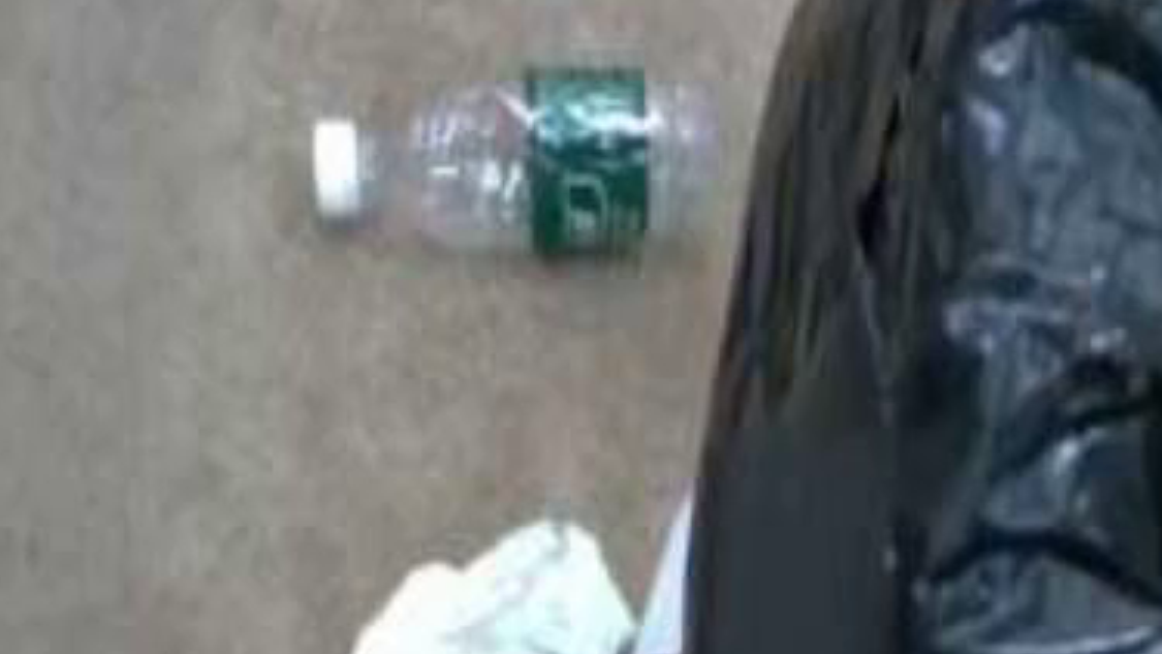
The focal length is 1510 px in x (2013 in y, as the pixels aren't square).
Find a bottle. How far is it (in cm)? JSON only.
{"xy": [550, 165], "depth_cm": 65.1}
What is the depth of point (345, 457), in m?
0.621
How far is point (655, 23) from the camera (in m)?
0.777
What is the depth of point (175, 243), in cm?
64.6
